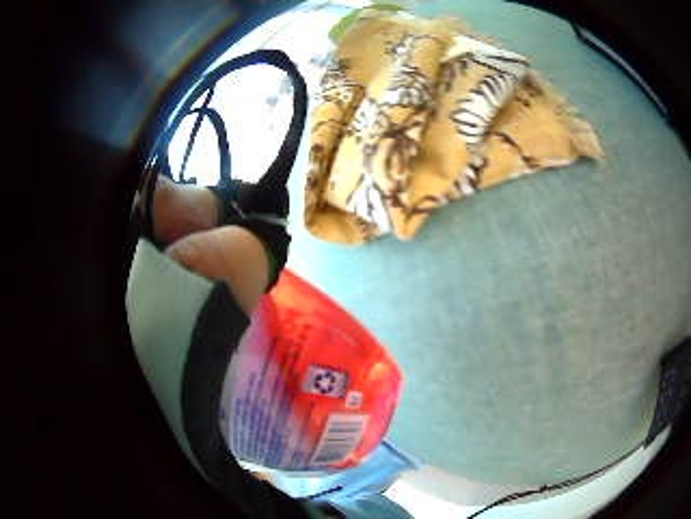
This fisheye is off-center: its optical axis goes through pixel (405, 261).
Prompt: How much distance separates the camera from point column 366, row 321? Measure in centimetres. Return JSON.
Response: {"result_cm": 15.4}

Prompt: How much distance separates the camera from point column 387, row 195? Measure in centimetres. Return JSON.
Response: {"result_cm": 8.1}

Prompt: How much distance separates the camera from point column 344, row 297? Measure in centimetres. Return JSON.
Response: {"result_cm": 17.1}

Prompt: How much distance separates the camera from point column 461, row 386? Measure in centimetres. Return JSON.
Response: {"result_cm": 10.3}

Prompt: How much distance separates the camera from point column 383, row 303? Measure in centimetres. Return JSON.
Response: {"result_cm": 13.9}

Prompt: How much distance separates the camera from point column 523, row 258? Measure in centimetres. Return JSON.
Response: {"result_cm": 7.7}

